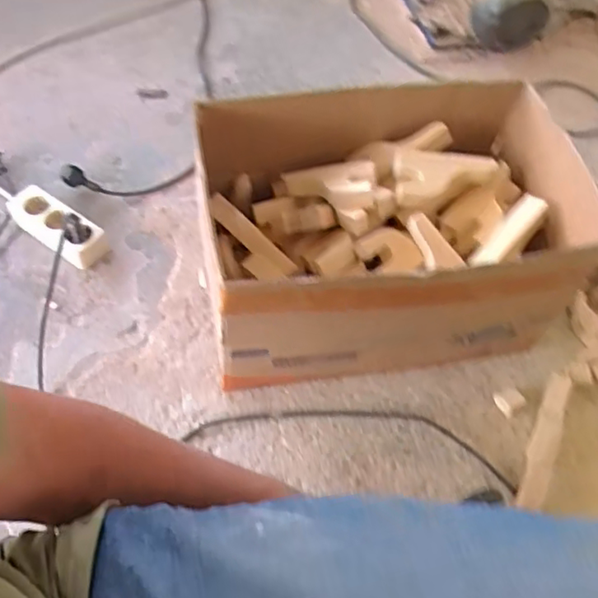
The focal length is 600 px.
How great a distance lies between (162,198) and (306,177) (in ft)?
0.88

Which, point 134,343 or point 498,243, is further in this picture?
point 134,343

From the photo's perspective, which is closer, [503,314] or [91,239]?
[503,314]

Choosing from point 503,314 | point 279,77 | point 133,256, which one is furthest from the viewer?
point 279,77

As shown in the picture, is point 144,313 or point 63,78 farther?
point 63,78

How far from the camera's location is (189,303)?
2.718ft

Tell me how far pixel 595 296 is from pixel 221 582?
0.74 meters

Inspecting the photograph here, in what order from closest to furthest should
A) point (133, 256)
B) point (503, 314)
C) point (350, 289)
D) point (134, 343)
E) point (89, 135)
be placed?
1. point (350, 289)
2. point (503, 314)
3. point (134, 343)
4. point (133, 256)
5. point (89, 135)

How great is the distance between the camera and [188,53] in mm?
1126

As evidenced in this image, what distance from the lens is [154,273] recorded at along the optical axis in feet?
2.90

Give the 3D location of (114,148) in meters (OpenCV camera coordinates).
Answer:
(-0.321, -0.260, 1.019)

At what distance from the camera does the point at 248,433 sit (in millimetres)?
749

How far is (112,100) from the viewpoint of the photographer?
3.561 ft

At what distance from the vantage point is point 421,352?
774 mm

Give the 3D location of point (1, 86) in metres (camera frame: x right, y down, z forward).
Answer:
(-0.545, -0.388, 1.062)

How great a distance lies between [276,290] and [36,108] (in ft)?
2.41

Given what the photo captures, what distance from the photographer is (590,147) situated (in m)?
1.10

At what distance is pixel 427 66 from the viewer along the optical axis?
116.8 centimetres

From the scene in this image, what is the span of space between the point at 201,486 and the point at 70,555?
0.396ft

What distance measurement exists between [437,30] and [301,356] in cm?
76.4

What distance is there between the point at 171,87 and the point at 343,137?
46.8 centimetres

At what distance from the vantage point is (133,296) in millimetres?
835

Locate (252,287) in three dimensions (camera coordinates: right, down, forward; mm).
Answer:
(-45, -11, 571)
